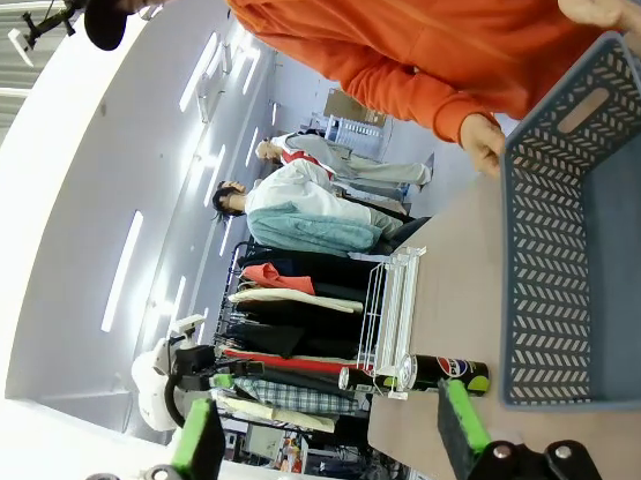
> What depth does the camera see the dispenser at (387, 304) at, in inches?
48.3 in
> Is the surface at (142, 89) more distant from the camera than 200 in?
Nope
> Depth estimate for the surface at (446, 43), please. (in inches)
22.6 in
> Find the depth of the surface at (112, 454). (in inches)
52.7 in
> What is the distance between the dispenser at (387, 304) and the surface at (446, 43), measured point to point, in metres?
0.820 m
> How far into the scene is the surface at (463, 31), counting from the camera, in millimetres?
547 mm
